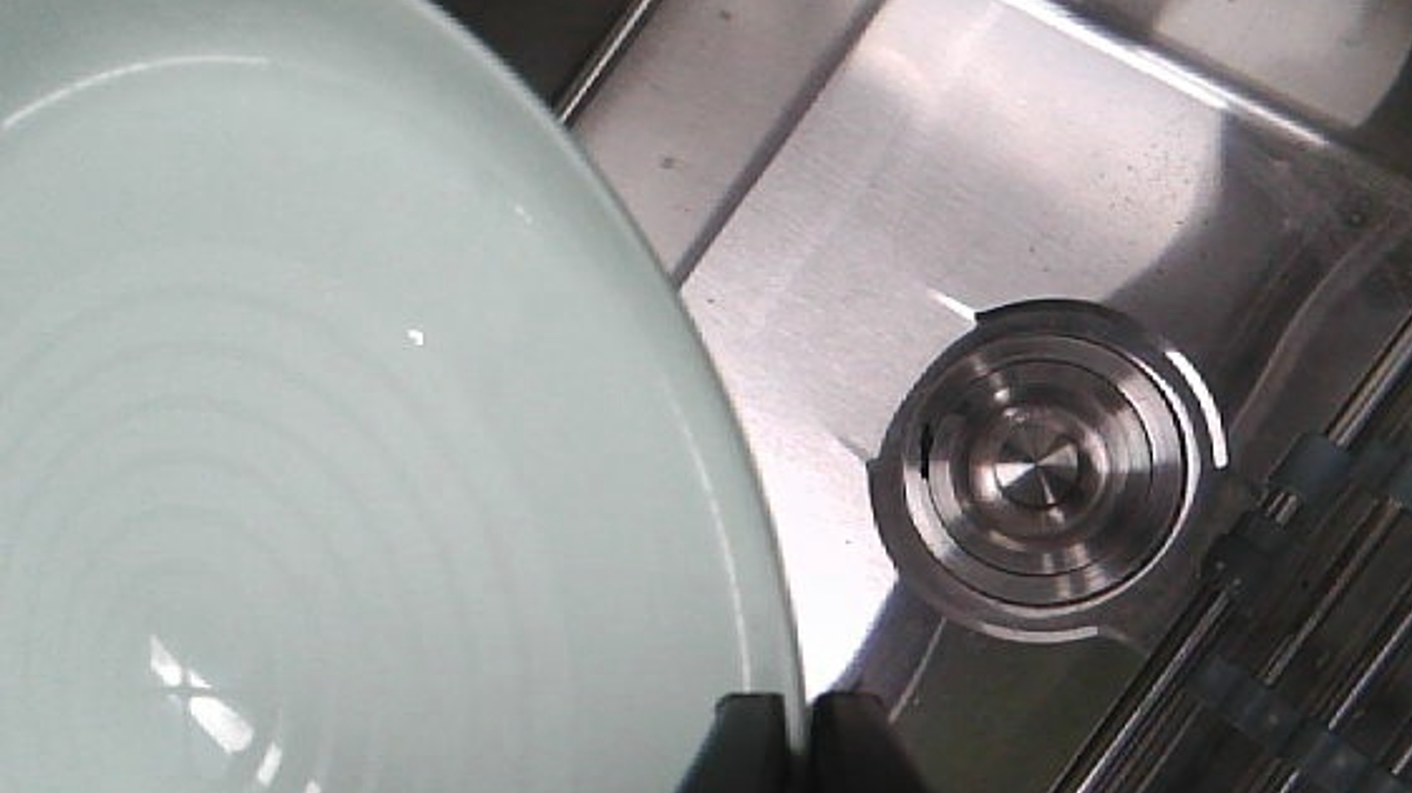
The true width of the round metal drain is 4.6 in.
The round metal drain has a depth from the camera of 19.5 in.
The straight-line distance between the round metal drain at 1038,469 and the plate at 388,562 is 14.7 in.
